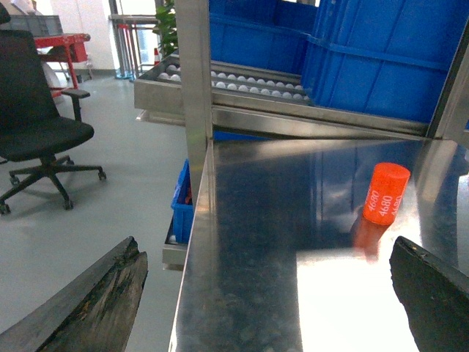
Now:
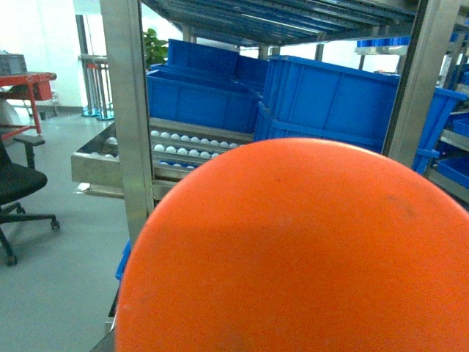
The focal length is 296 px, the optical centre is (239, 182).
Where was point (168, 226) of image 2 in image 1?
moved
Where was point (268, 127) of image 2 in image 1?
[323, 54]
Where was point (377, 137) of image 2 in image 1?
[443, 61]
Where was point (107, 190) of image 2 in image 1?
[167, 116]
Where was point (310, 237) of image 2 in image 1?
out of view
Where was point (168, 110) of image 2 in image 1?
[213, 50]
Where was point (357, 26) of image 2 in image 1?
out of view
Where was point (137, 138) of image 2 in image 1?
[199, 58]
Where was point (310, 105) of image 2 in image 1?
[371, 25]
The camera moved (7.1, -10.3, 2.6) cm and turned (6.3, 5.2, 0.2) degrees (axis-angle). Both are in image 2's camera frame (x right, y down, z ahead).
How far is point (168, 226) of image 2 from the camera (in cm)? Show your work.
In image 1: it moved, so can't triangulate
Depth by eye ≈ 6.5 cm
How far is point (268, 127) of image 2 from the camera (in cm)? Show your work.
In image 1: (323, 54)
Lens distortion: small
Without the rotation = (323, 54) rotated by (-6.3, -5.2, -0.2) degrees = (292, 93)
Parallax in y = 93 - 127 = -34 px
Pixels from centre = 93 - 182 = -89 px
Depth = (focal length * move down - pixels from centre * move ahead) / parallax = (296 * (-10.3) - (-89) * 2.6) / (-34) = (-3048.8 - (-231.4)) / (-34) = -2817.4 / (-34) = 82.9 cm
